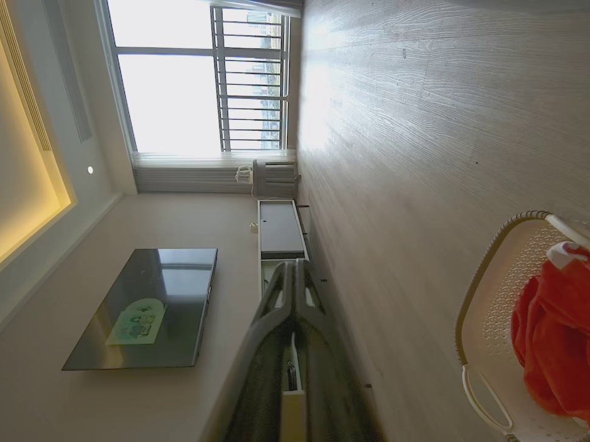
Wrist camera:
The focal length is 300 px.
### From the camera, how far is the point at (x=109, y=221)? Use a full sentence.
The camera sees the point at (x=109, y=221) at a depth of 10.9 ft.

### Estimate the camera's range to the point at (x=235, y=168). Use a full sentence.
The camera is separated from the point at (x=235, y=168) by 12.1 ft.

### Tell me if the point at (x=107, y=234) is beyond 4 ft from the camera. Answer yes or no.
Yes

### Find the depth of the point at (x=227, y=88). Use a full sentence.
The z-distance from the camera to the point at (x=227, y=88) is 11.8 ft.

